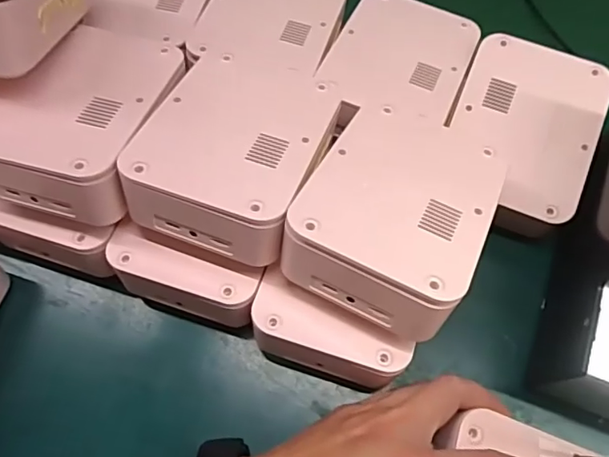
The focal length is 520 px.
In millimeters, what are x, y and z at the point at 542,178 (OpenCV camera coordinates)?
(162, -34, 356)

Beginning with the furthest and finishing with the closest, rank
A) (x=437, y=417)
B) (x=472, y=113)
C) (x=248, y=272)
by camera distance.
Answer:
(x=472, y=113), (x=248, y=272), (x=437, y=417)

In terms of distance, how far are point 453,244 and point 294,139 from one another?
109mm

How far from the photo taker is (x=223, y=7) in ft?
1.323

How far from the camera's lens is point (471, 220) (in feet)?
0.917

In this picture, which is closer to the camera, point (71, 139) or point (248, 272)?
point (71, 139)

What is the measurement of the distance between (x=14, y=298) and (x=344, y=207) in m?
0.257

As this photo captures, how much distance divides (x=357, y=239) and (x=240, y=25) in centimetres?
21.9

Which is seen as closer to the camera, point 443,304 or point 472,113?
point 443,304

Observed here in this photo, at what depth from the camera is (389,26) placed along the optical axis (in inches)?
15.83

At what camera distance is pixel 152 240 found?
33.3cm

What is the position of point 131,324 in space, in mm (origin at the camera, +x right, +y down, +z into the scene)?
(-121, 67, 365)

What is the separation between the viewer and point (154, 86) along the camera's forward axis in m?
0.323

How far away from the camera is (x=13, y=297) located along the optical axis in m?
0.374

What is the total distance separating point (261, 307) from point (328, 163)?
3.67 inches

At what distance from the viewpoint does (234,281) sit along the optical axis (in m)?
0.320

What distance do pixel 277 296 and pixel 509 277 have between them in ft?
0.578

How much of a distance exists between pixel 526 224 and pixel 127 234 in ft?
0.905

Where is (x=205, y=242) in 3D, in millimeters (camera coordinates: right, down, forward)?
(-57, 8, 300)

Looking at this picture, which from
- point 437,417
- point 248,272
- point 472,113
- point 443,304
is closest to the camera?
point 443,304

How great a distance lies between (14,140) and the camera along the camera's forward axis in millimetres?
288

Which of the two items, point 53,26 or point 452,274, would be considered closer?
point 452,274

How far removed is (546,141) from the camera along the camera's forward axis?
1.188ft
